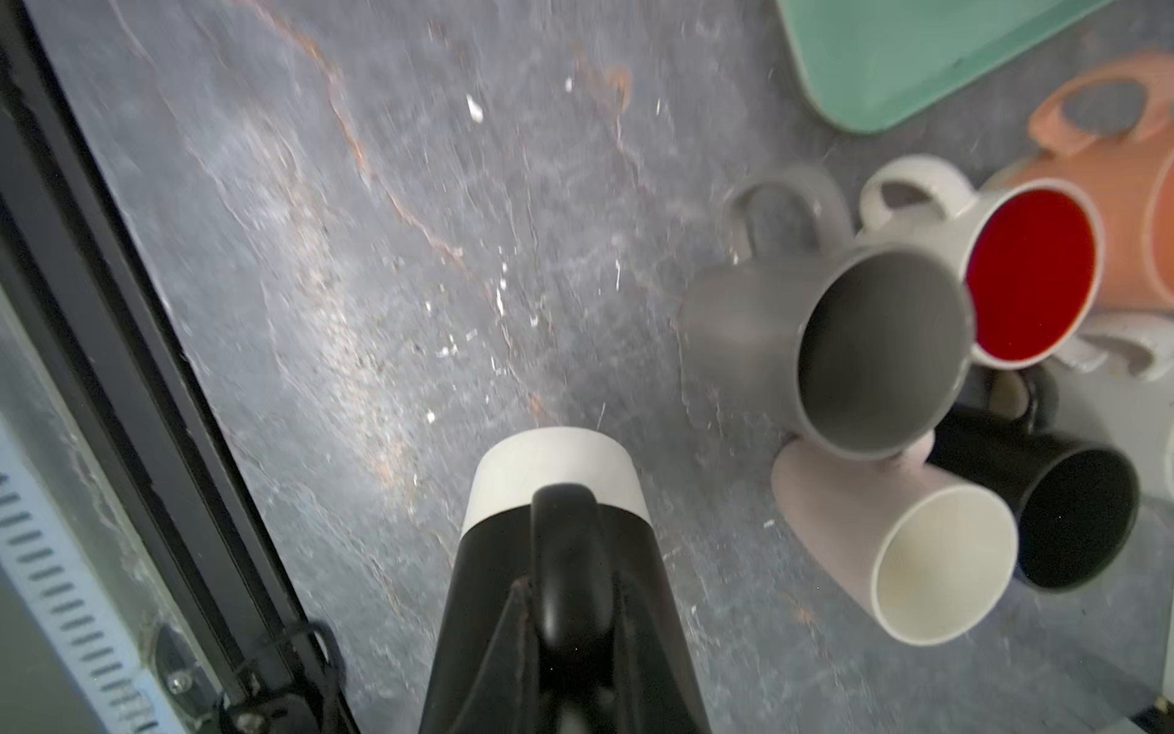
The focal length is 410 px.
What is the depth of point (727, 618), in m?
0.31
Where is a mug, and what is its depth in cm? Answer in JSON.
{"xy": [911, 536], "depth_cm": 23.5}
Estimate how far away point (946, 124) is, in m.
0.27
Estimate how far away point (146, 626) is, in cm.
24.9
